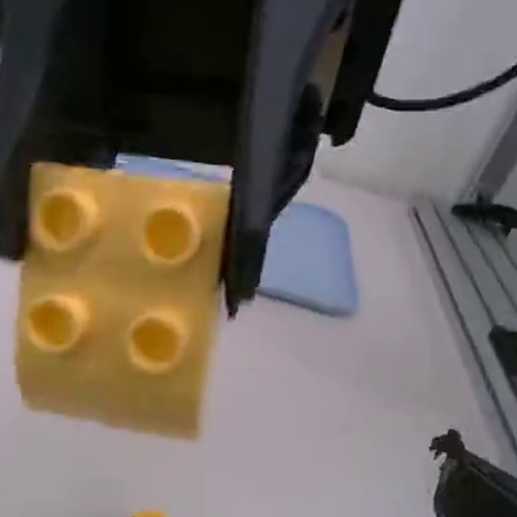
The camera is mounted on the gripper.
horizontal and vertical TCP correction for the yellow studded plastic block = 1.0cm to the left, 3.6cm up
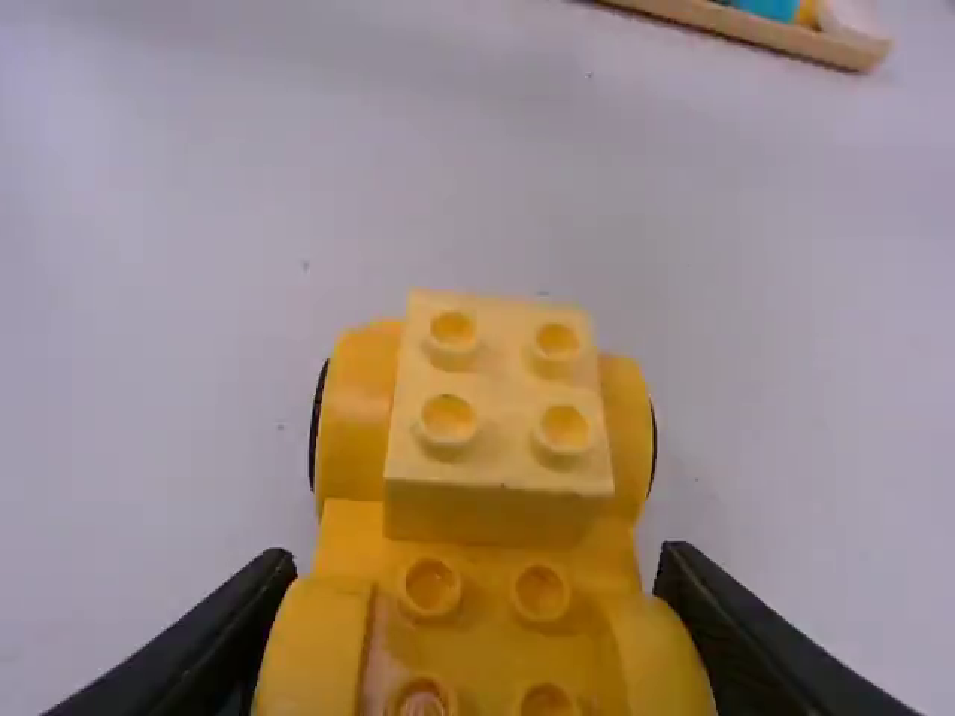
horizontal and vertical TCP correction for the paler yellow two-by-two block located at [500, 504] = 0.2cm to the right, 1.7cm up
